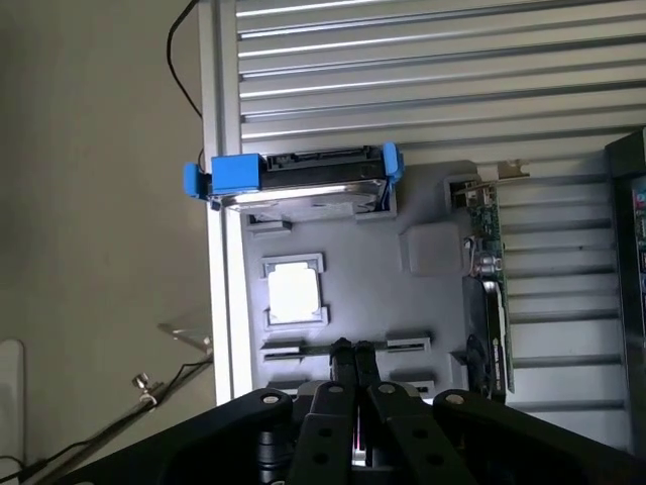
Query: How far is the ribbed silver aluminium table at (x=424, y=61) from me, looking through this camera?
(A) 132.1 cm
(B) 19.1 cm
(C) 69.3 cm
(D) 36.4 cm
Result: D
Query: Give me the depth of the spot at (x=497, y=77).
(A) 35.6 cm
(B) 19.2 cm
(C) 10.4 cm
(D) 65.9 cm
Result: A
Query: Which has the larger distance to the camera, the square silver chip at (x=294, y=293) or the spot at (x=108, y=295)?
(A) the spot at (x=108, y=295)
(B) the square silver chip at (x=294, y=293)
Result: A
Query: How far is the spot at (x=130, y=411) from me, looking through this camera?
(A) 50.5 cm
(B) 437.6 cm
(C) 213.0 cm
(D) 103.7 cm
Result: A
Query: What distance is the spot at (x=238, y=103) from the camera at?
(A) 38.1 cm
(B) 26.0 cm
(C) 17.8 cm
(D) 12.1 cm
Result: A
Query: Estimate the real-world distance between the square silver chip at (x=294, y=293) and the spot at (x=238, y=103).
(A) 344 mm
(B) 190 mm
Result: B
